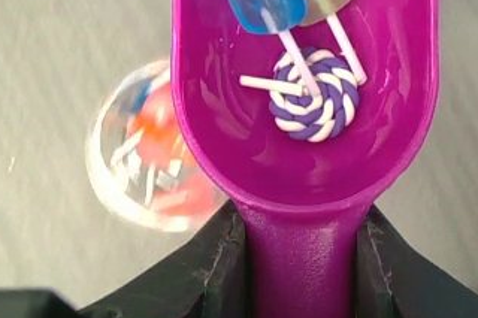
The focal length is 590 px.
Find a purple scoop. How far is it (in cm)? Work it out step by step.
Location: (302, 194)
Edges: (188, 143), (421, 143)
Apparent span = 421 - 188 = 233 px
True span ~ 4.8 cm
Distance from the camera = focal length * true span / apparent span = 590 * 4.8 / 233 = 12.2 cm
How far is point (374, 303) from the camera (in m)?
0.087
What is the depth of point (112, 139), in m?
0.338
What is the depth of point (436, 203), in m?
0.358
